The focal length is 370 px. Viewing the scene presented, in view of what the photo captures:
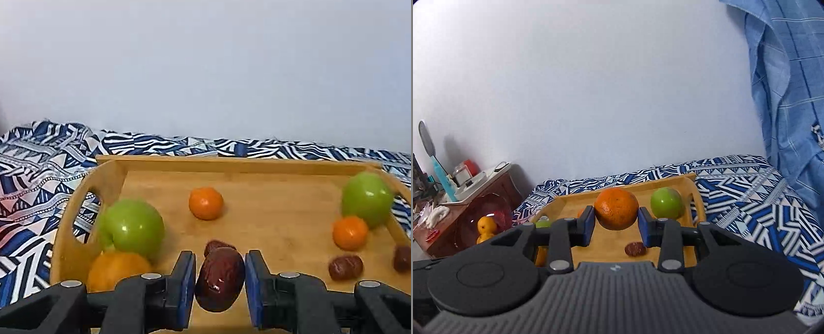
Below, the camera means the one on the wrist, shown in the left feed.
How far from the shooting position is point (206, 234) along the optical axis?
351 mm

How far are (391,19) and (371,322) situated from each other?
60.0 cm

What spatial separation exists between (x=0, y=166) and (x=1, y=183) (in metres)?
0.058

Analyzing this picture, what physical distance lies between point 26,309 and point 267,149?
0.516 meters

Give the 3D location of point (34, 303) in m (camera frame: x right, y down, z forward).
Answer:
(-0.045, 0.035, 0.084)

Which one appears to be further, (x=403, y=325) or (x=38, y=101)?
(x=38, y=101)

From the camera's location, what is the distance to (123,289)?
3.69 inches

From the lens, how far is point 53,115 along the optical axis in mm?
630

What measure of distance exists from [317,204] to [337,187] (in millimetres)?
54

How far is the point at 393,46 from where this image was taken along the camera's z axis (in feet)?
1.802

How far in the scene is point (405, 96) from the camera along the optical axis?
1.938 feet

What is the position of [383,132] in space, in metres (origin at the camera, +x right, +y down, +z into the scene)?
(0.332, -0.065, 0.627)

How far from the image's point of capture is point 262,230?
35.6 cm

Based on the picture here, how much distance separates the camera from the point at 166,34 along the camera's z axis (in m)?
0.559

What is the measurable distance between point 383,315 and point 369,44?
1.915 ft

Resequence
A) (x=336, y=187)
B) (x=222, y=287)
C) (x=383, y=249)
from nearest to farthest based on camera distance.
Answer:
(x=222, y=287) → (x=383, y=249) → (x=336, y=187)

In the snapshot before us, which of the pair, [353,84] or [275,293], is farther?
[353,84]

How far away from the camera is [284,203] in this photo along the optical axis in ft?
1.313

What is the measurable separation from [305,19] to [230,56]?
0.454ft

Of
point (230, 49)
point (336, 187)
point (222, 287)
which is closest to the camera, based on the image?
point (222, 287)

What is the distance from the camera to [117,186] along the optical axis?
1.361ft

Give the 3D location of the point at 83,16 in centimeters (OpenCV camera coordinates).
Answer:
(-20.3, -24.6, 54.4)

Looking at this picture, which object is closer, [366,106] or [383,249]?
[383,249]
